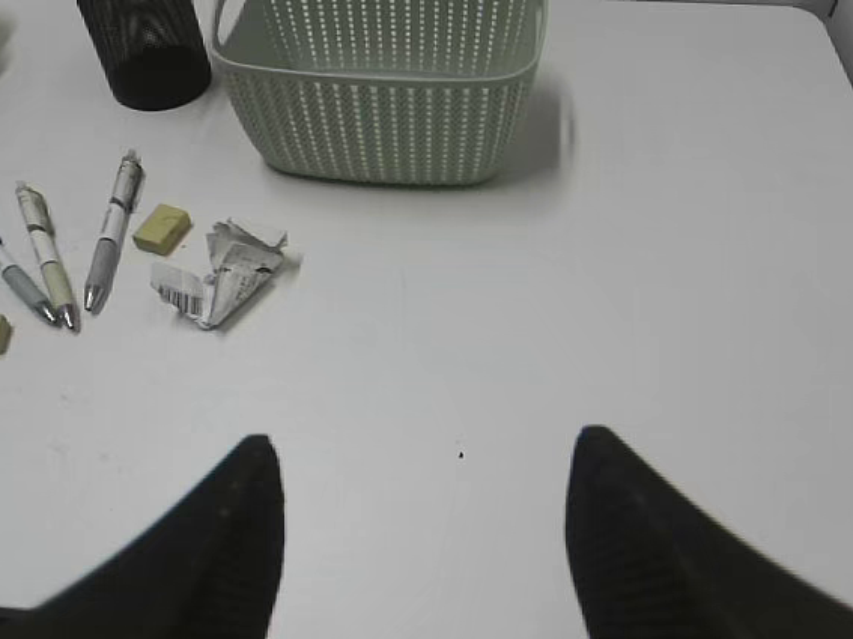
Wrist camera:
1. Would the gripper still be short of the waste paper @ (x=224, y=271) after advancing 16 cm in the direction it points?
yep
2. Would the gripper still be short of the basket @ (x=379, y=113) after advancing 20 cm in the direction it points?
yep
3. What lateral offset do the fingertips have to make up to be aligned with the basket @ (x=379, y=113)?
Something like 0.9 in to the left.
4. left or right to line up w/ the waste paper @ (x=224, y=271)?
From what I can see, left.
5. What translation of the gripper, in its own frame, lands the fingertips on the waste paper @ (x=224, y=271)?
Go 4.4 in to the left, 2.9 in down and 12.3 in forward.
